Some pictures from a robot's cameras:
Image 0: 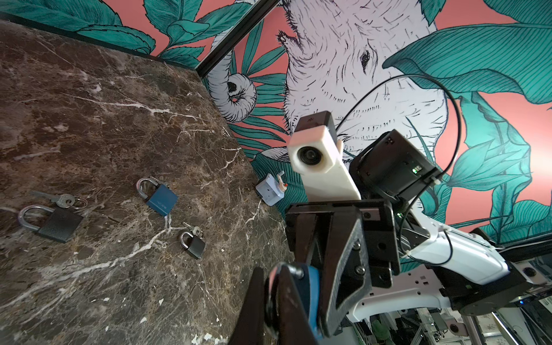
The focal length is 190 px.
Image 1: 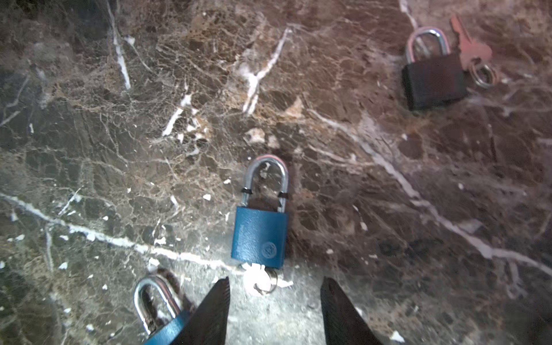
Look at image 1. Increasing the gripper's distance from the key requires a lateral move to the left.
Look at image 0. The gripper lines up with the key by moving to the left.
